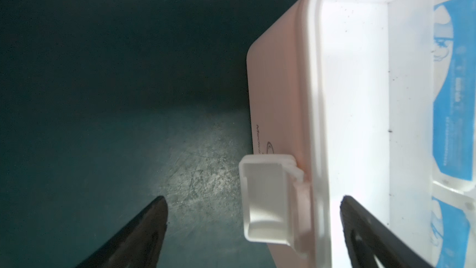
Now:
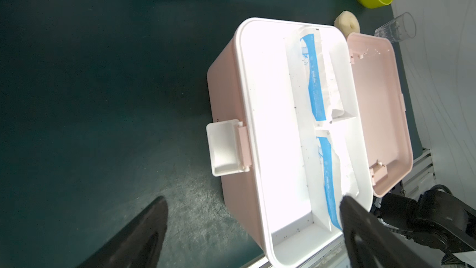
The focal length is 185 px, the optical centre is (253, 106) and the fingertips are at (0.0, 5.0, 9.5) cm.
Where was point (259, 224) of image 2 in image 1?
out of view
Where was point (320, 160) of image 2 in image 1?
[433, 239]
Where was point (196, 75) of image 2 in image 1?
[232, 57]
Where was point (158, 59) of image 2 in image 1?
[183, 33]
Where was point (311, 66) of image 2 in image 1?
[455, 66]
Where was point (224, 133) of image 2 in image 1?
[267, 177]
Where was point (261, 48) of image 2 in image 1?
[347, 20]
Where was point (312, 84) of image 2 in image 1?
[448, 103]
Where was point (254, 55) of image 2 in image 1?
[333, 36]
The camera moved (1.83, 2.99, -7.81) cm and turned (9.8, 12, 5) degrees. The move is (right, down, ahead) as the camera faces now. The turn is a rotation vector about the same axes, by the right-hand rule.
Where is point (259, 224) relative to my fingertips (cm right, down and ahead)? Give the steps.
Same point in image 1: out of view, so can't triangulate
Depth by eye ~ 16.0 cm
Right of the camera ~ 0.5 cm
Down from the camera ~ 9.6 cm
From the fingertips = (right, down, depth) - fingertips = (0.5, 9.6, 16.0) - (0.0, 5.0, 9.5) = (0.5, 4.6, 6.5) cm
Would closing now pinch that exact spot? no
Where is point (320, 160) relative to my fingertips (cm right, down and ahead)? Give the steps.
Same point in image 1: (433, 239)
Lens distortion: small
Corrected for the turn = (433, 239) rotated by (-9.8, -12, -5) degrees = (397, 249)
Shift in y = 249 - 160 = 89 px
Pixels from centre = 249 - 106 = 143 px
Depth = (focal length * move down - pixels from centre * move ahead) / shift = (185 * 2.99 - 143 * (-7.81)) / 89 = (553.15 - (-1116.83)) / 89 = 1669.98 / 89 = 18.8 cm
Right of the camera ~ 6.9 cm
Down from the camera ~ 5.2 cm
From the fingertips = (right, down, depth) - fingertips = (6.9, 5.2, 18.8) - (0.0, 5.0, 9.5) = (6.9, 0.2, 9.3) cm
Would closing now pinch that exact spot? no
